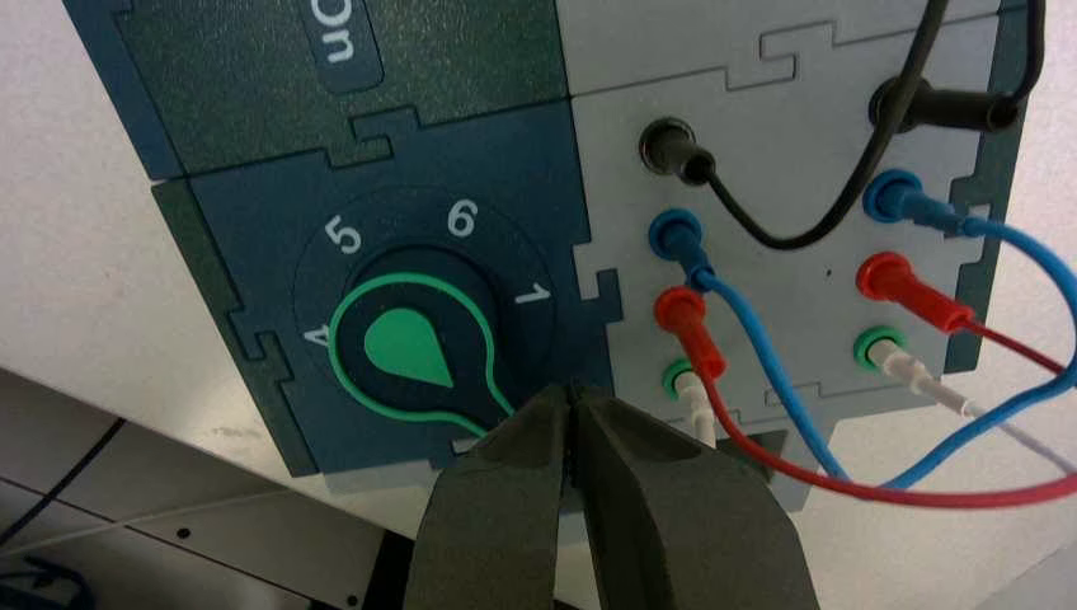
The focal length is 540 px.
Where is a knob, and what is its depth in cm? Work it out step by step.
Location: (404, 347)
Opposite edges: (415, 246), (422, 422)
Apparent span = √((422 - 415)² + (422 - 246)²) = 176 px
Physical span ≈ 4.6 cm
Depth = focal length × physical span / apparent span = 540 × 4.6 / 176 = 14.1 cm
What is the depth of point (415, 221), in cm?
14.1
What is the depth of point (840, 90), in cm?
12.9
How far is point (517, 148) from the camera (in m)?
0.134
